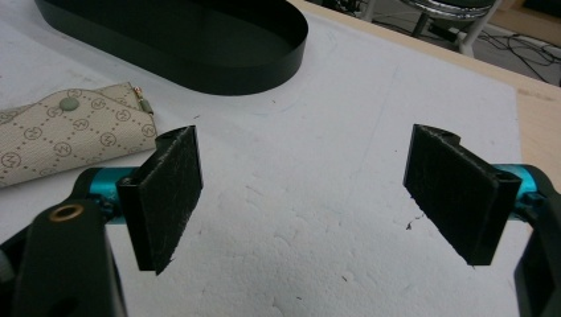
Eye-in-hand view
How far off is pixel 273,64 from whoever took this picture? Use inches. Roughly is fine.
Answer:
The depth is 9 in.
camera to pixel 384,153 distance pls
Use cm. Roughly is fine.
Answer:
Estimated at 23 cm.
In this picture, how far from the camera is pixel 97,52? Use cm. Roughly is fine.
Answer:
About 27 cm.
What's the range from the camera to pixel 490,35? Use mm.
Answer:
Estimated at 1859 mm.
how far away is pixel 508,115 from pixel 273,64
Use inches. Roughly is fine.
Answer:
I'd say 9 in.
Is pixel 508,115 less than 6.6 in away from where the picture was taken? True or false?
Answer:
False.
